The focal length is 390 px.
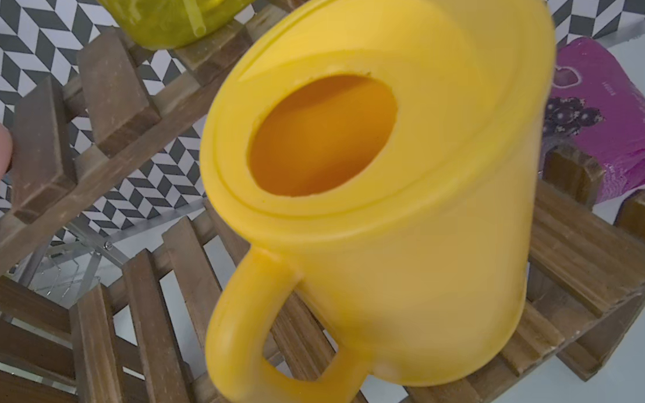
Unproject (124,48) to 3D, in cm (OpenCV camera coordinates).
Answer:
(-9.2, -6.6, 17.5)

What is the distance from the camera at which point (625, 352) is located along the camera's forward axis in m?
0.297

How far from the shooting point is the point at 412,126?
9.7 centimetres

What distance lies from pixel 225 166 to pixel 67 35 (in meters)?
0.357

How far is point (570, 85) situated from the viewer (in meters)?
0.381

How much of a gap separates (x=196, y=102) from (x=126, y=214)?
17.04 inches

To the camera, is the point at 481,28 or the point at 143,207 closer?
the point at 481,28

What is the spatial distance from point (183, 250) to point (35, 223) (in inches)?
5.14

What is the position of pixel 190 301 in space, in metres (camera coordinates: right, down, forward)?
(-0.084, 0.061, 0.235)

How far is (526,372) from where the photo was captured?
171mm

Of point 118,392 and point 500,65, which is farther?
point 118,392

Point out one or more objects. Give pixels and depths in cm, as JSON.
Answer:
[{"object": "yellow watering can", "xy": [401, 172], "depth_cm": 9.2}, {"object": "wooden shelf rack", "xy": [158, 366], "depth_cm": 21.9}]

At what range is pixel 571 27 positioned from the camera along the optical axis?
466 mm

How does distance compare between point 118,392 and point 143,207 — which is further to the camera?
point 143,207

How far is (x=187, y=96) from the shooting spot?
14.7cm

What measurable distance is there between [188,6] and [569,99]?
1.110 ft

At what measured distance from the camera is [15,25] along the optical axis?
33.9 cm

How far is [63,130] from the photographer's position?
15.7cm
